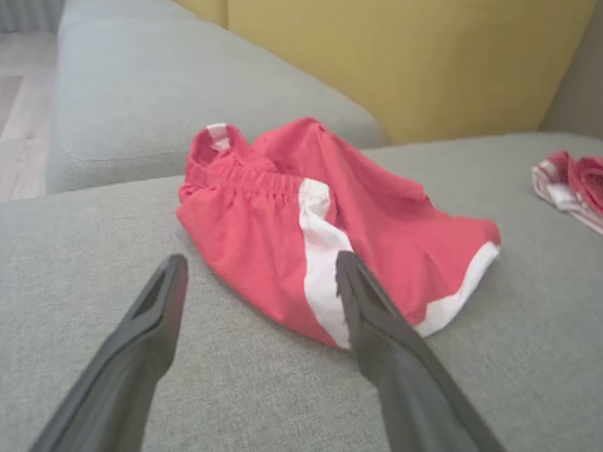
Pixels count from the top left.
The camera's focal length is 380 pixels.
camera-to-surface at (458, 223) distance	30 centimeters
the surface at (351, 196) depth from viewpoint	27 centimeters
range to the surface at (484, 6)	59 centimeters
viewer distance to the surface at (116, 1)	162 centimeters
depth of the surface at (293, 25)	102 centimeters
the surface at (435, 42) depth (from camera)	64 centimeters
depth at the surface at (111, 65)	74 centimeters
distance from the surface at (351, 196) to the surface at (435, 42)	49 centimeters
